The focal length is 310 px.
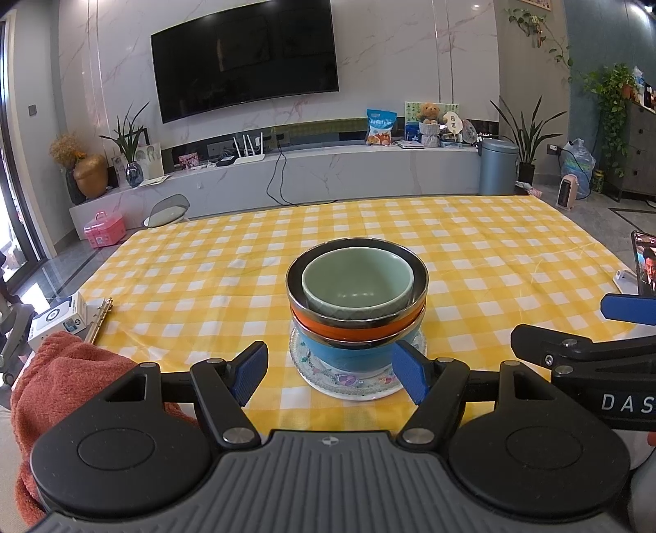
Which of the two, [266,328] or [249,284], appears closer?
[266,328]

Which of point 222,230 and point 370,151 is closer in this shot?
point 222,230

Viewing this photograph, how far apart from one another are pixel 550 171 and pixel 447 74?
3.927 feet

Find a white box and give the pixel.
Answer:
(59, 323)

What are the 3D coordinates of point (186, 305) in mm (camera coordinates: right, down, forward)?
(-223, 50, 442)

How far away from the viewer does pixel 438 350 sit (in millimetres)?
330

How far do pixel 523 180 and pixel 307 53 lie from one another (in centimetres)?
168.1

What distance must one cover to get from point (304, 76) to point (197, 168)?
3.074ft

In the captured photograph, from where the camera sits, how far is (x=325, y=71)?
1.585m

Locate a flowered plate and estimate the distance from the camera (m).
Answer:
(352, 383), 0.279 m

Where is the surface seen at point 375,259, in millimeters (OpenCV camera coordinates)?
(43, -13, 278)

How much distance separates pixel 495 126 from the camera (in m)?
1.796

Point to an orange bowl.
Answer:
(352, 333)

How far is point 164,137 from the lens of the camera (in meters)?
1.846

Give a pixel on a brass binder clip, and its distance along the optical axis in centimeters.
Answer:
(98, 320), 39.4 centimeters

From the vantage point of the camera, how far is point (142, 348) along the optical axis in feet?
1.190

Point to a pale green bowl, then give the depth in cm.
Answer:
(356, 282), 27.7 cm

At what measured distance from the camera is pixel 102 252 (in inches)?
66.92

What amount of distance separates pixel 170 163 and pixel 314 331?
2.237 metres

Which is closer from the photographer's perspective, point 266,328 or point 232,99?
point 266,328

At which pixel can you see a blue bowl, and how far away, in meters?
(349, 356), 0.256 meters

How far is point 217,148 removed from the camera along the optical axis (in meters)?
1.905

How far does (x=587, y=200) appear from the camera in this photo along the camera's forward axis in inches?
67.72
